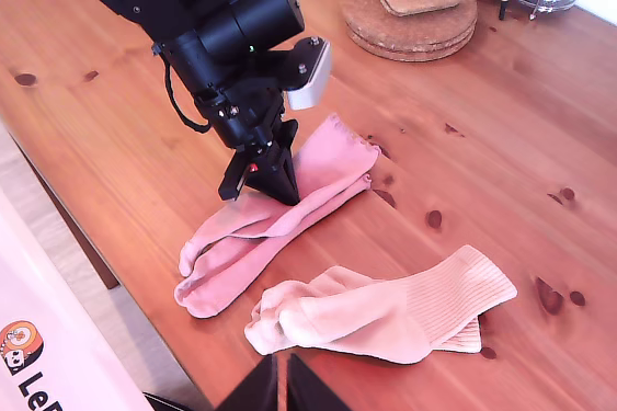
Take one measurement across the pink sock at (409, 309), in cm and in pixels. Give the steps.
Real size ≈ 23.6 cm
Opposite edges: (247, 336), (515, 292)
Apparent size = √((515 − 247)² + (336 − 292)²) = 272 px
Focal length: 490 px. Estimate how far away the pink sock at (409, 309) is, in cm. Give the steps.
Depth = focal length × real size ÷ apparent size = 490 × 23.6 ÷ 272 = 42.5 cm
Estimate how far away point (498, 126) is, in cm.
58.7
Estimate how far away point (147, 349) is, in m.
1.267
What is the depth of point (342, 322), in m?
0.394
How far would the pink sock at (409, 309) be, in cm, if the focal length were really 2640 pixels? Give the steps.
Depth = focal length × real size ÷ apparent size = 2640 × 23.6 ÷ 272 = 229.1 cm
